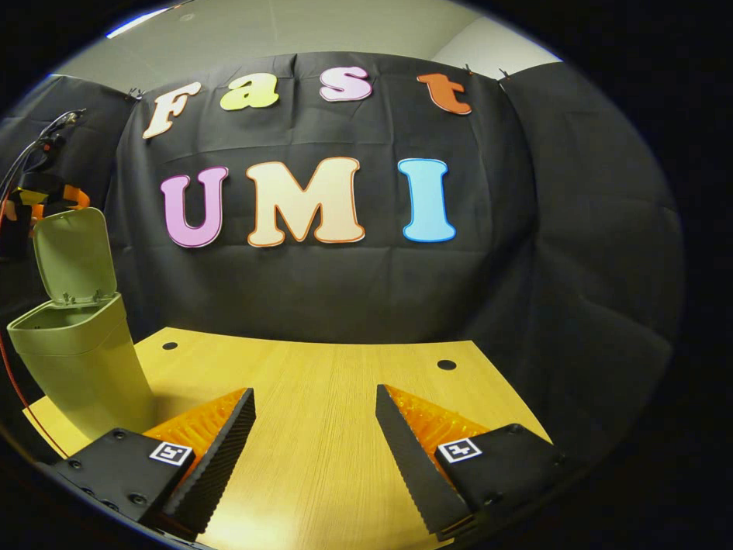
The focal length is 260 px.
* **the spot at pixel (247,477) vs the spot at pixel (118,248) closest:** the spot at pixel (247,477)
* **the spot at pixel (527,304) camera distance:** 34 inches
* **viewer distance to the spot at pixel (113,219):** 26 inches
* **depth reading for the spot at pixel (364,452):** 13 inches
